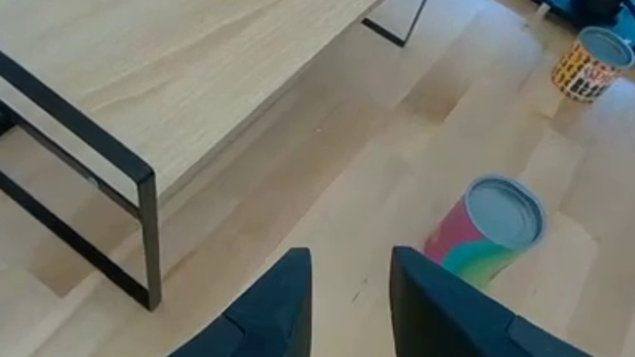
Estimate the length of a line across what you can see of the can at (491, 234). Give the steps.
Real size ~ 5.8 cm
Opposite edges: (455, 204), (517, 256)
Size in pixels = sqrt((517 - 455)**2 + (256 - 204)**2) = 81 px
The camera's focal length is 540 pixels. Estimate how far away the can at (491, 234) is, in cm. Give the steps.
Depth = focal length * real size / size in pixels = 540 * 5.8 / 81 = 38.7 cm
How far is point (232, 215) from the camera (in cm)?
45.0
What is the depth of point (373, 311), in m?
0.427
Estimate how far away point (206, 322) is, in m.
0.396
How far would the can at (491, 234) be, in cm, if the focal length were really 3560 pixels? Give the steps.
Depth = focal length * real size / size in pixels = 3560 * 5.8 / 81 = 254.9 cm
